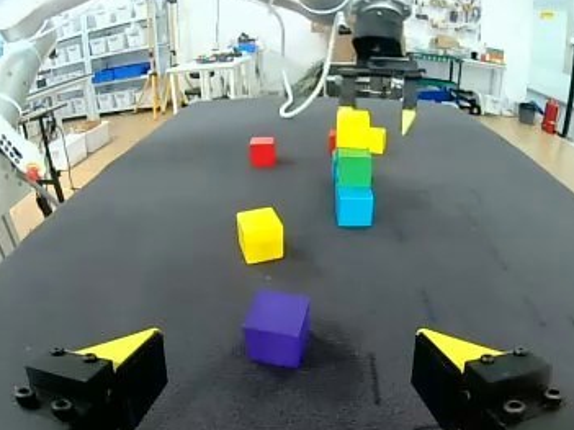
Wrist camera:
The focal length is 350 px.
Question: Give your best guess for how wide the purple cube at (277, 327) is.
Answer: 3.3 cm

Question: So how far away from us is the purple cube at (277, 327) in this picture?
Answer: 16.8 cm

